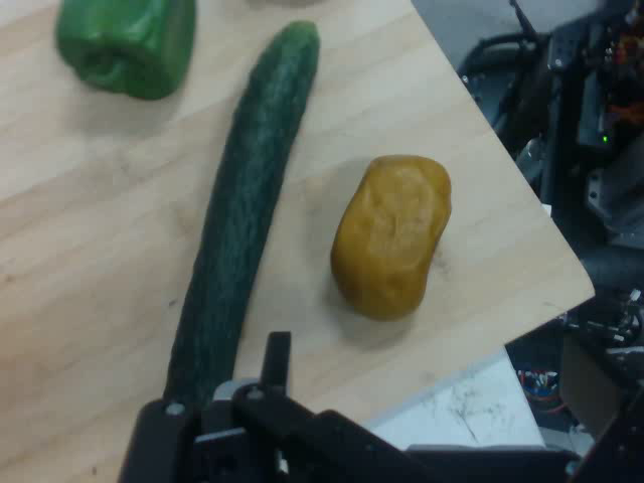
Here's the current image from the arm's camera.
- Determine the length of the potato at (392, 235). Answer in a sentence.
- It measures roughly 90 millimetres.
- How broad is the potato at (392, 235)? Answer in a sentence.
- It's about 51 millimetres across.
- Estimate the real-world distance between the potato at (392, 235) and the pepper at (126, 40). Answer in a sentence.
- I get 177 millimetres.
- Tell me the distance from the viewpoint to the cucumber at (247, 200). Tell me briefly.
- 324 millimetres or so.
